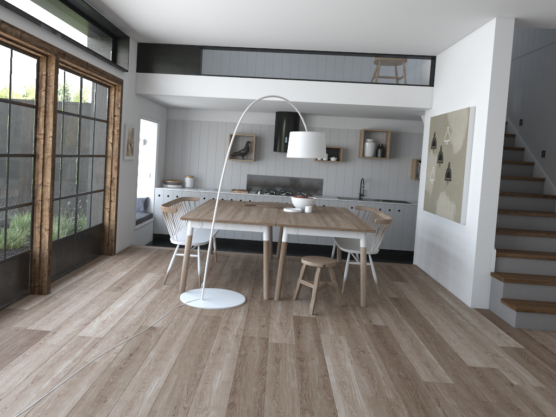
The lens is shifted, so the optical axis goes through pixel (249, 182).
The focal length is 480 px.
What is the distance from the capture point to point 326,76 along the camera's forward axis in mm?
6551

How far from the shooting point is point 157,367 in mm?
3056

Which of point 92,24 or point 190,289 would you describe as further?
point 92,24

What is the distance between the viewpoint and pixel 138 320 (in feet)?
12.8

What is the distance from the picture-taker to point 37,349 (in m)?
3.23

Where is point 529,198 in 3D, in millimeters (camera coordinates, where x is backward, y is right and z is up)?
(-5500, 3203, -180)

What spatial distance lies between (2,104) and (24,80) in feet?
1.27

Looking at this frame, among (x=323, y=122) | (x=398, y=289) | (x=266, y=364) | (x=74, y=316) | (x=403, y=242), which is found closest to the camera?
(x=266, y=364)

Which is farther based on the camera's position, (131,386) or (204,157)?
(204,157)

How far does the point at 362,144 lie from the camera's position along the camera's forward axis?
8086mm

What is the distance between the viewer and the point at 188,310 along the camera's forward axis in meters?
4.20

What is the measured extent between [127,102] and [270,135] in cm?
290

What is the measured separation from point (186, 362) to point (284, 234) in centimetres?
180

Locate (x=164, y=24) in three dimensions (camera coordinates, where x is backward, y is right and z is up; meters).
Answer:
(-5.59, -1.00, 1.84)

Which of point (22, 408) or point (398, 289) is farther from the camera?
point (398, 289)

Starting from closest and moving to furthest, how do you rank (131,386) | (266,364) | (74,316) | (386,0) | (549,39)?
(131,386)
(266,364)
(74,316)
(386,0)
(549,39)

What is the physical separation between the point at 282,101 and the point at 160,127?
2.52 meters

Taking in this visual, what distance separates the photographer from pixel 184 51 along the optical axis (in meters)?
6.58

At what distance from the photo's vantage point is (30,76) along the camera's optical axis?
417cm

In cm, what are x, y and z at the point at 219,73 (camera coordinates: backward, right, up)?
(-664, -44, 152)

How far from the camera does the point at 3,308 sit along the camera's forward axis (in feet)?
13.0

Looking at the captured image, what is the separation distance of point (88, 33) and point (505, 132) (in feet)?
18.7

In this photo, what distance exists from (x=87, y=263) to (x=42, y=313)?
1772 millimetres
